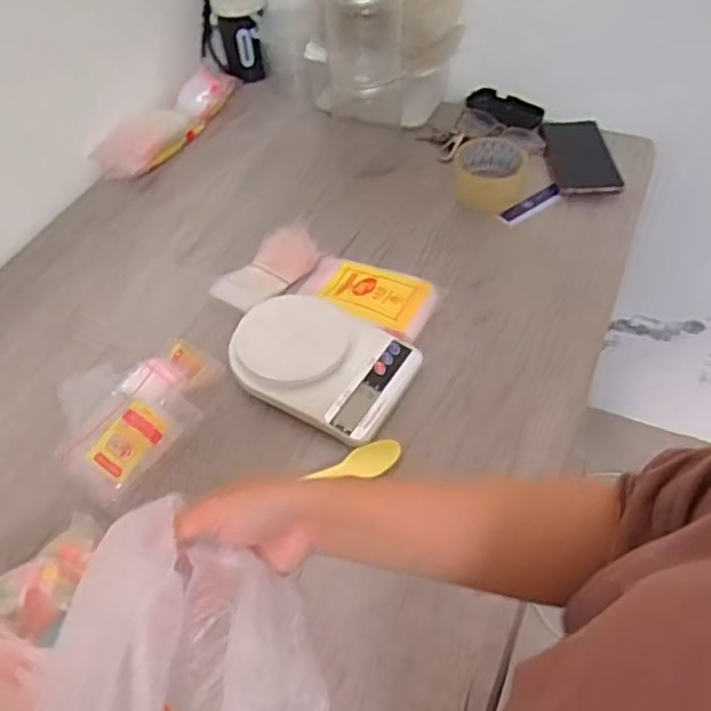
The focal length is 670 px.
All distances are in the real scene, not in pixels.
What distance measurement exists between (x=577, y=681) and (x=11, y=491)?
1.874 feet

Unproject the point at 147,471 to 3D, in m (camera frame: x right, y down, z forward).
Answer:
(-0.191, 0.106, 0.607)

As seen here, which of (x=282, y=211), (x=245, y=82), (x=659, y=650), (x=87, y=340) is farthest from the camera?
(x=245, y=82)

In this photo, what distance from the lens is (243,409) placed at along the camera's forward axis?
2.248 feet

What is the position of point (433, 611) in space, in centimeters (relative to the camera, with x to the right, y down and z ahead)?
(6.0, 19.7, 51.8)

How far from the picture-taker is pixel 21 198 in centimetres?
115.1

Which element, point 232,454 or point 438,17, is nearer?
point 232,454

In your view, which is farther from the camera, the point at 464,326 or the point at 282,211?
the point at 282,211

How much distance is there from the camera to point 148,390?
25.75 inches

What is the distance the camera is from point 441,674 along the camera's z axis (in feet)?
1.631

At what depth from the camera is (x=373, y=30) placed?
0.841 metres

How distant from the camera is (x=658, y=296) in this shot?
1.185 metres

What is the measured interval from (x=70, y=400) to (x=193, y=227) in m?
0.283

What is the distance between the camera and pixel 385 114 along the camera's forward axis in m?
1.000

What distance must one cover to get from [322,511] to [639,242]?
34.59 inches

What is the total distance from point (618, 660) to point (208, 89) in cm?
96.1

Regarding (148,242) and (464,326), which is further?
(148,242)

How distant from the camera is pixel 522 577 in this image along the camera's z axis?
39.6 centimetres

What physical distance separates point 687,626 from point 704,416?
4.166 ft

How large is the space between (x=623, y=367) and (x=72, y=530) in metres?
1.095

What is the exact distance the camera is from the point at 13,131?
1077mm

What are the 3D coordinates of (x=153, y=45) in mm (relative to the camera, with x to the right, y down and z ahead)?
(-320, -490, 1058)

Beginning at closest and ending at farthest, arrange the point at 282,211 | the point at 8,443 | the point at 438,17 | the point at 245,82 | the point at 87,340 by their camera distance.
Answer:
1. the point at 8,443
2. the point at 87,340
3. the point at 438,17
4. the point at 282,211
5. the point at 245,82
